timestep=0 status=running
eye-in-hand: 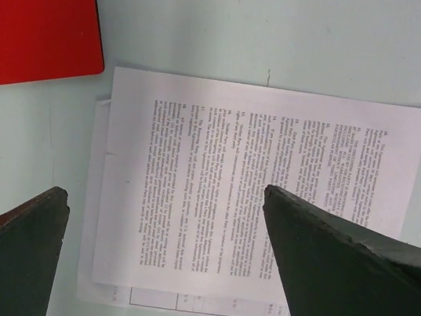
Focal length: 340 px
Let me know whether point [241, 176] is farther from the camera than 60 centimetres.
nope

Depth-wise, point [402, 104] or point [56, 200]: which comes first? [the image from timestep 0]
point [56, 200]

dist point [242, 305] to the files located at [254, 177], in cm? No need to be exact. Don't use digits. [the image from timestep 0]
thirteen centimetres

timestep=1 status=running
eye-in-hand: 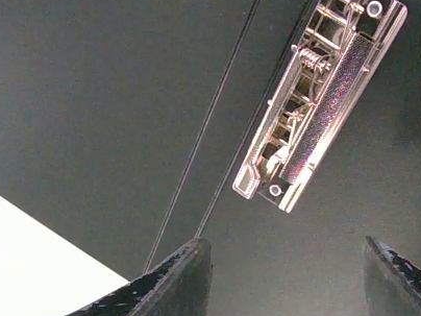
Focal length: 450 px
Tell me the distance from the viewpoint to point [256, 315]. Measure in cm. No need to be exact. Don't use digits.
twenty-three centimetres

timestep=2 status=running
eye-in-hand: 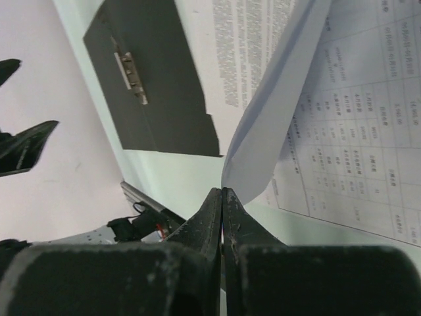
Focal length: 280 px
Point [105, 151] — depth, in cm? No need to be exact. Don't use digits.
one hundred six centimetres

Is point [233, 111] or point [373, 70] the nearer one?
point [373, 70]

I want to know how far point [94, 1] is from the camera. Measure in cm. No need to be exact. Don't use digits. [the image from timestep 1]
twenty-two centimetres

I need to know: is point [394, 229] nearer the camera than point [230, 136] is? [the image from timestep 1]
yep

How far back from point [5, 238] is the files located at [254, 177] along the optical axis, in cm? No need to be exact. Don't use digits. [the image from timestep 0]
twenty-five centimetres

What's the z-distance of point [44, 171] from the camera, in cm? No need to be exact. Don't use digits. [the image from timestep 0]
thirty centimetres

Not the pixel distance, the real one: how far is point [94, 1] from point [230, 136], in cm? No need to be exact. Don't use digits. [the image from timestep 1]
nine centimetres

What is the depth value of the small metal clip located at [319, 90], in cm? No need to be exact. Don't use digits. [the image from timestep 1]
eighteen centimetres

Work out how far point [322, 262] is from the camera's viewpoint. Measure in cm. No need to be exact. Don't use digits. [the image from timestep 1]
twenty centimetres

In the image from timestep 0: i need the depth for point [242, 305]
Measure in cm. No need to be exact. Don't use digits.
thirty-five centimetres

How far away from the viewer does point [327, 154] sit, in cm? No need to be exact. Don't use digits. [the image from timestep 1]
eighteen centimetres

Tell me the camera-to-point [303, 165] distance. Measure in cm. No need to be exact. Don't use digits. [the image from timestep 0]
thirty-four centimetres

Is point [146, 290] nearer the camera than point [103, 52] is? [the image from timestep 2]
yep

